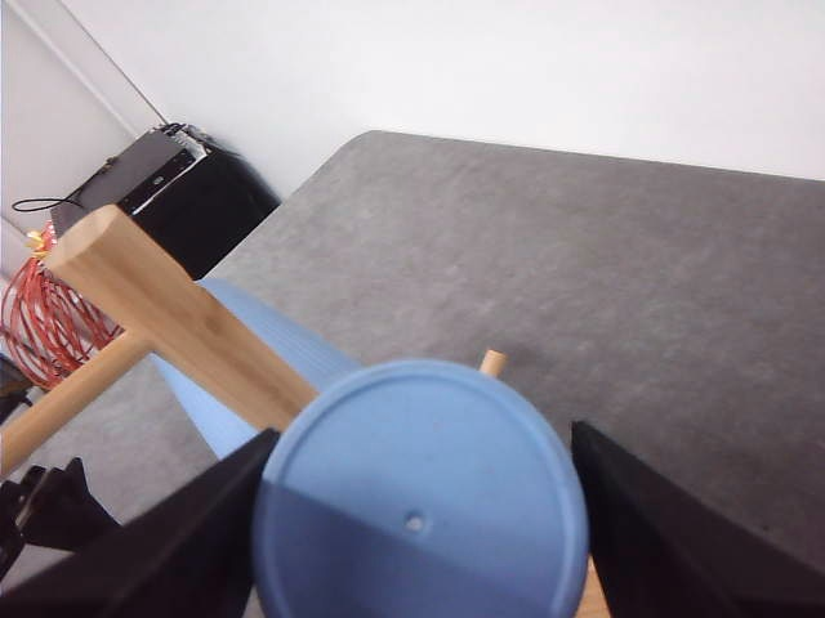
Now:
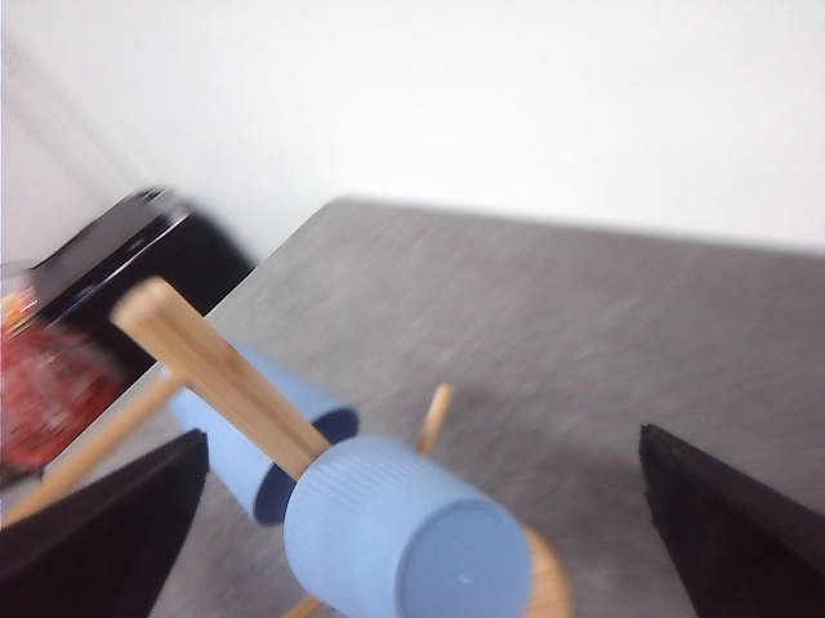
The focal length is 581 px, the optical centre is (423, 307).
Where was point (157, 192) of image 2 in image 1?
[178, 128]
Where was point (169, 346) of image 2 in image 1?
[120, 299]
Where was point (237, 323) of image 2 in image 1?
[258, 265]
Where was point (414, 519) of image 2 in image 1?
hidden
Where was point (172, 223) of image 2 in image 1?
[192, 160]
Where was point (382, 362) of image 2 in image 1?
[413, 313]
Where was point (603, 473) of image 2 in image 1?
[677, 452]
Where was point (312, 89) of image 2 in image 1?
[337, 1]
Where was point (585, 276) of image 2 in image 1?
[653, 217]
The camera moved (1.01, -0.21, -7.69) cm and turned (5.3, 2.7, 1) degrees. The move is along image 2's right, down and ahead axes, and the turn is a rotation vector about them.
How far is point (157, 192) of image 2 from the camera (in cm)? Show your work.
Same point in image 1: (178, 128)
Lens distortion: small
With the camera's turn undone = (178, 128) rotated by (-5.3, -2.7, -1) degrees = (149, 187)
Parallax in x = 149 - 157 = -8 px, too small to triangulate
Depth ≈ 191.0 cm
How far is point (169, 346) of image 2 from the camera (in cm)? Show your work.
Same point in image 1: (120, 299)
Lens distortion: small
With the camera's turn undone = (120, 299) rotated by (-5.3, -2.7, -1) degrees = (83, 359)
Parallax in x = 83 - 169 = -86 px
Pixels from centre = 83 - 423 = -340 px
Depth = (focal length · move right - pixels from centre · move ahead) / parallax = (581 · 1.01 - (-340) · (-7.69)) / (-86) = (586.81 - 2614.6) / (-86) = -2027.79 / (-86) = 23.6 cm
